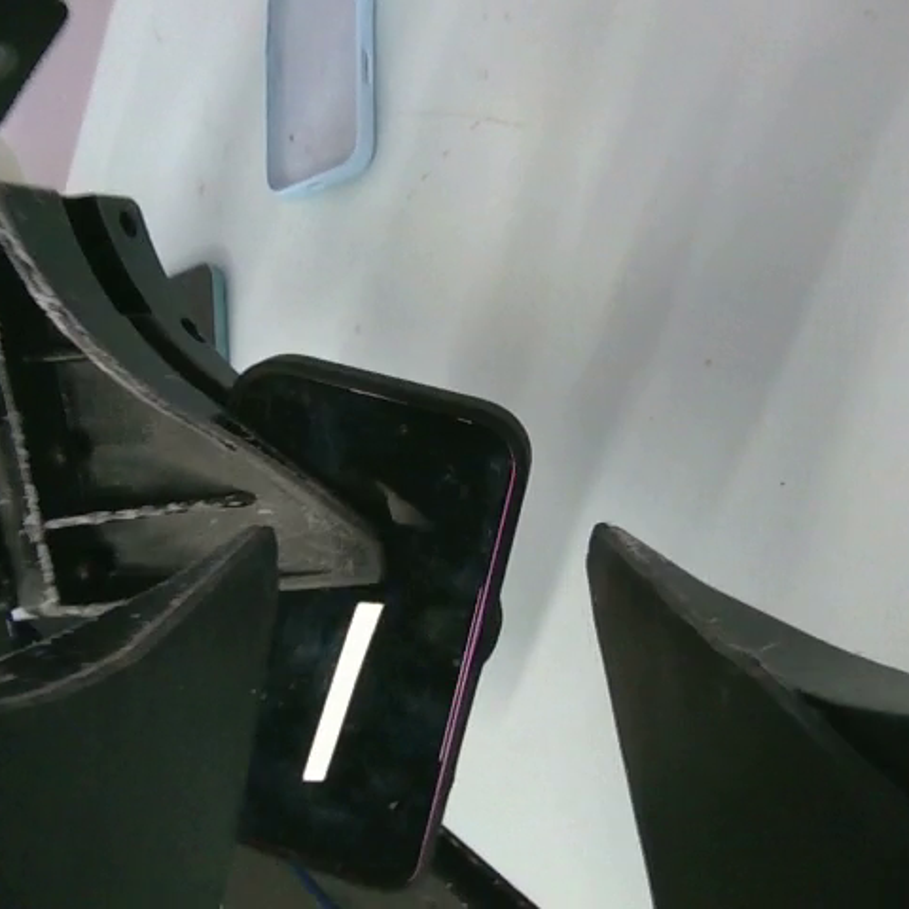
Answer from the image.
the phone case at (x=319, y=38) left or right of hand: left
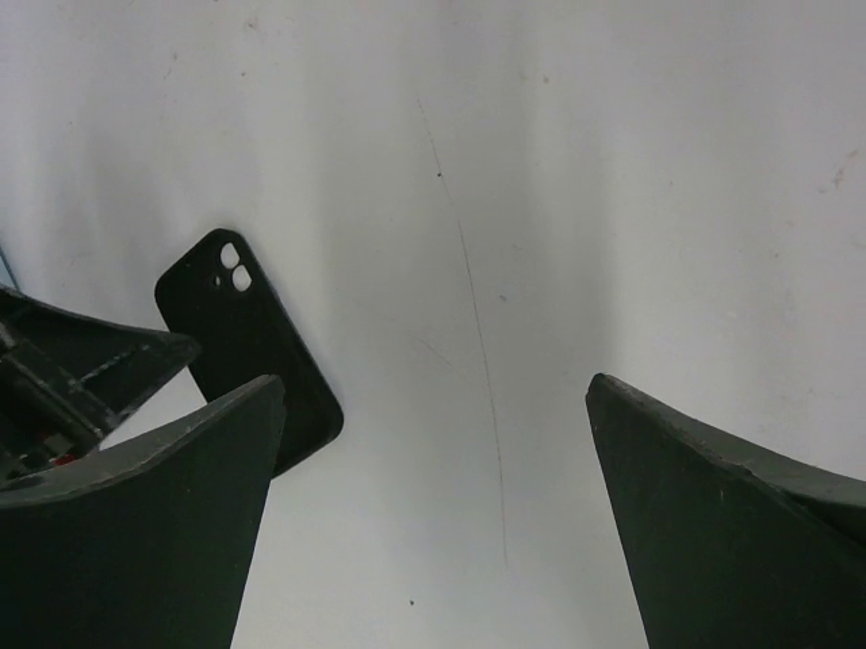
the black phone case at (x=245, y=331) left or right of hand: left
